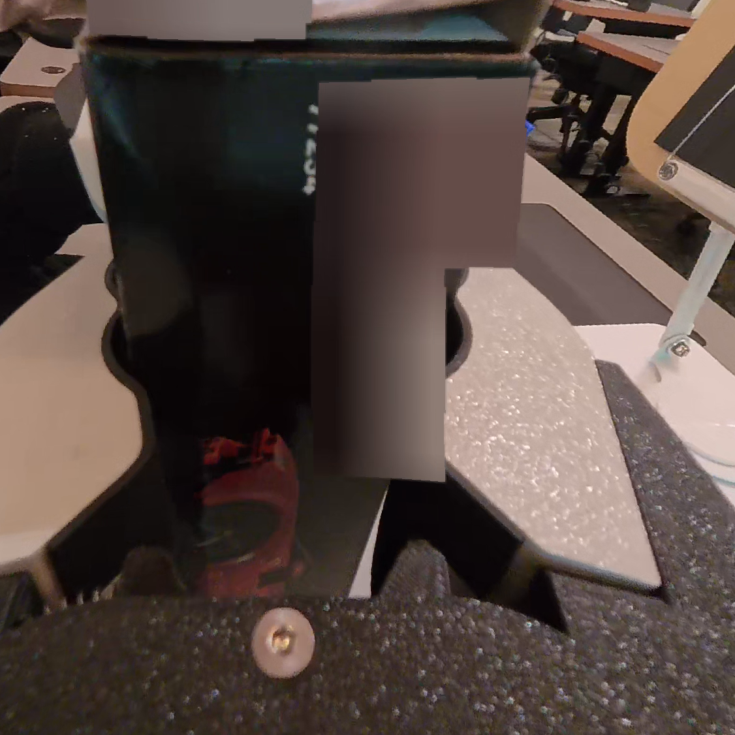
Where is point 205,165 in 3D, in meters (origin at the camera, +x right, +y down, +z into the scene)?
(-0.022, -0.027, 0.064)

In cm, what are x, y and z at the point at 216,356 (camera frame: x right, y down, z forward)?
(-2.6, -0.3, 8.6)

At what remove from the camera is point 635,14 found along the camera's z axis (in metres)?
2.04

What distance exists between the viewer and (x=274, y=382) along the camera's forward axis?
0.09 m

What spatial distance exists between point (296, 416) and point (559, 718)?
5.7 cm

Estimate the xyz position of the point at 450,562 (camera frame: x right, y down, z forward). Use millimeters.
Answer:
(10, 25, 79)

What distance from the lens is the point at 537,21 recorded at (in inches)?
2.51

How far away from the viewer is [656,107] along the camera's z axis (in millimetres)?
387

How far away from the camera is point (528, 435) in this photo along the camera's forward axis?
0.267ft

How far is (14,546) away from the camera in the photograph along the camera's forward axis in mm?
61

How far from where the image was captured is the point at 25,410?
0.242ft

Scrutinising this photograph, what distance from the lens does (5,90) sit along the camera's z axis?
0.59 meters

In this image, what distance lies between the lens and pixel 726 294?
6.805 ft

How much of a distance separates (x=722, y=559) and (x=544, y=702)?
1.22 inches

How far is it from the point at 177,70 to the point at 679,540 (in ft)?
0.27
